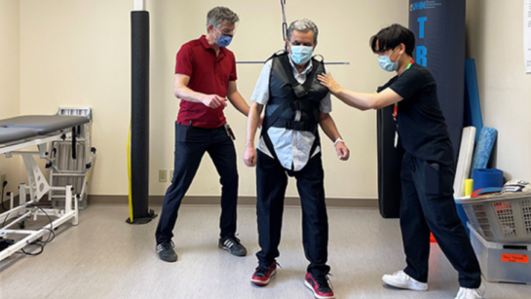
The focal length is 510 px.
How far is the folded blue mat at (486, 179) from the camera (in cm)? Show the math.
Edges: (472, 179), (503, 179)
True size ≈ 19.3 cm
Apparent size = 503 − 472 = 31 px
Depth = focal length × true size ÷ apparent size = 510 × 19.3 ÷ 31 = 317.5 cm
